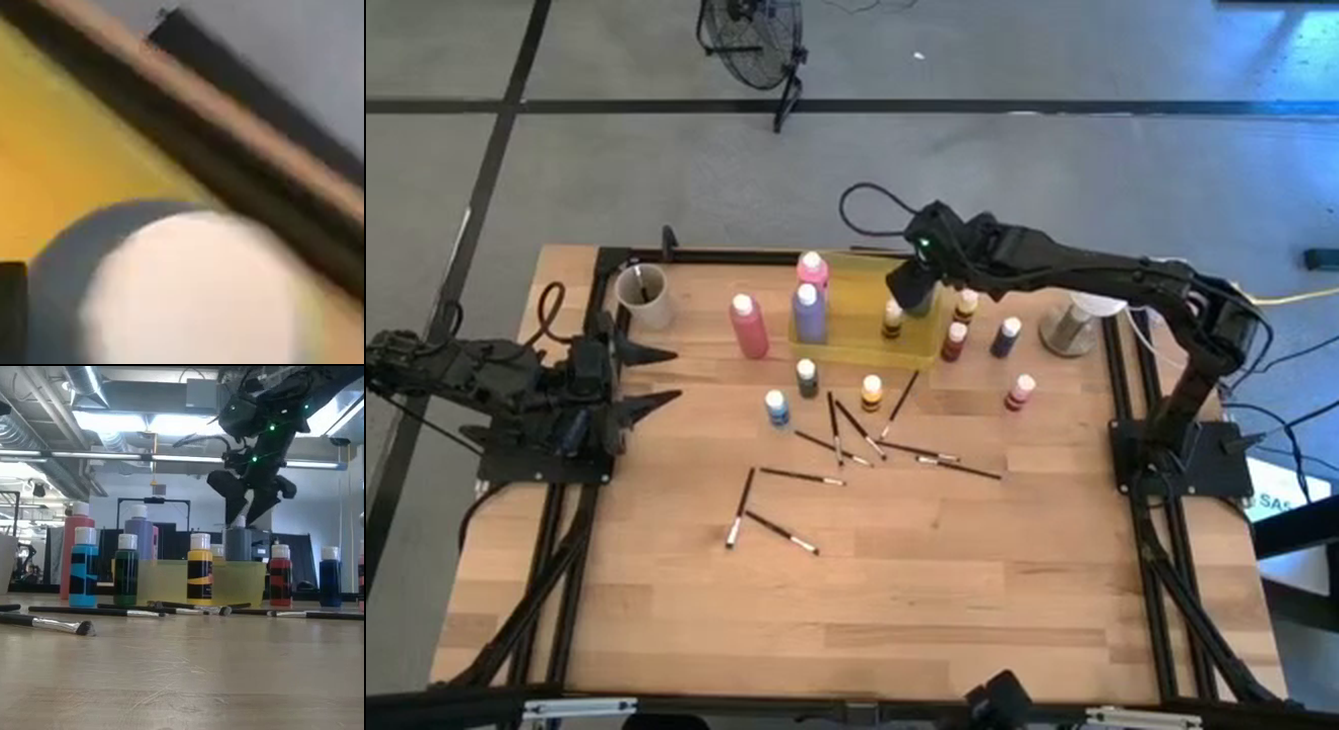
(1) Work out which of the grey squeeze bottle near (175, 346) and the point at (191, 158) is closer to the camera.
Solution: The grey squeeze bottle near (175, 346)
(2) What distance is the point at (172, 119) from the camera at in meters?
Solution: 0.27 meters
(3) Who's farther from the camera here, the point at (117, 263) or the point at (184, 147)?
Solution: The point at (184, 147)
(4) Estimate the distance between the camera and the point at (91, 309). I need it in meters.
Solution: 0.10 meters
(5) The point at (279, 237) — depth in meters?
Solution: 0.27 meters
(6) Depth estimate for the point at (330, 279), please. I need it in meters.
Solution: 0.27 meters
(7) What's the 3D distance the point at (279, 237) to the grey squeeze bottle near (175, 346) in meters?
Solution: 0.17 meters
